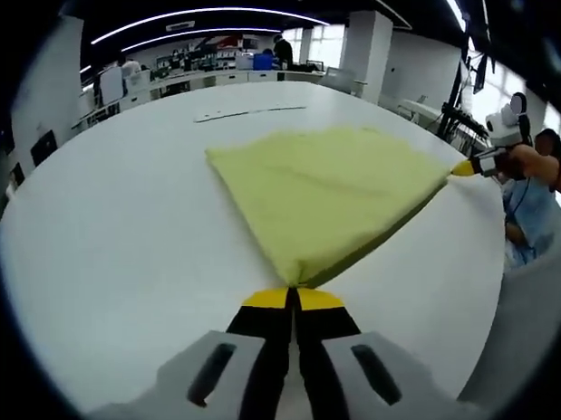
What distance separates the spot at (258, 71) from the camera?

Estimated at 189.9 centimeters.

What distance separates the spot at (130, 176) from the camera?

Estimated at 21.5 centimeters.

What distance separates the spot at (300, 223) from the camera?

Estimated at 15.8 centimeters.

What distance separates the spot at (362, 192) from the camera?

Estimated at 19.1 centimeters.

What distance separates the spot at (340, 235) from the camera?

Estimated at 14.9 centimeters.

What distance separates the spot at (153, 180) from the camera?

Estimated at 21.0 centimeters.

